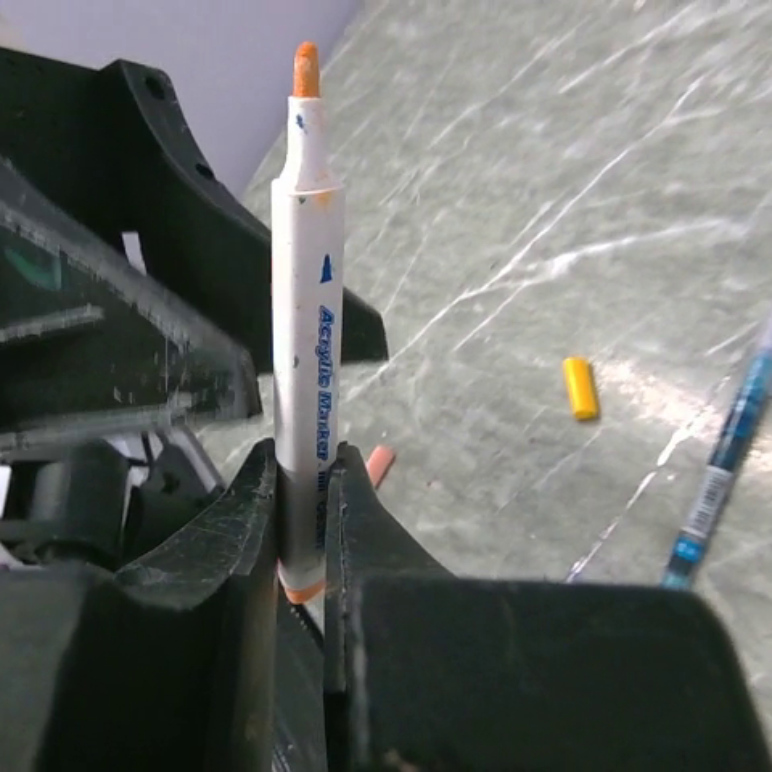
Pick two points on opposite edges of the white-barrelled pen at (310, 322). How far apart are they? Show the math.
Actual size ~ 1.2 cm
Edges: (272, 322), (341, 322)
Size in pixels = 341 - 272 = 69 px
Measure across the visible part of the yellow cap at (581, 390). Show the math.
Actual size ~ 3.4 cm
Edges: (575, 355), (587, 420)
Size in pixels = sqrt((587 - 575)**2 + (420 - 355)**2) = 66 px
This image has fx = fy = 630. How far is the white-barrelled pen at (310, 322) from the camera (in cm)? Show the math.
Distance = focal length * actual size / size in pixels = 630 * 1.2 / 69 = 11.0 cm
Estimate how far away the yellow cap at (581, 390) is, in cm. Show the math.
Distance = focal length * actual size / size in pixels = 630 * 3.4 / 66 = 32.5 cm
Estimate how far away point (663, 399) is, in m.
0.30
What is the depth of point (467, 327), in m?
0.39
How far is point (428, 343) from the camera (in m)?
0.41
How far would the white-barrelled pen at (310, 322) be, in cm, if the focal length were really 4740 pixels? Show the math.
Distance = focal length * actual size / size in pixels = 4740 * 1.2 / 69 = 82.4 cm
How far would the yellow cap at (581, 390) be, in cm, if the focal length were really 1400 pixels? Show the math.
Distance = focal length * actual size / size in pixels = 1400 * 3.4 / 66 = 72.1 cm
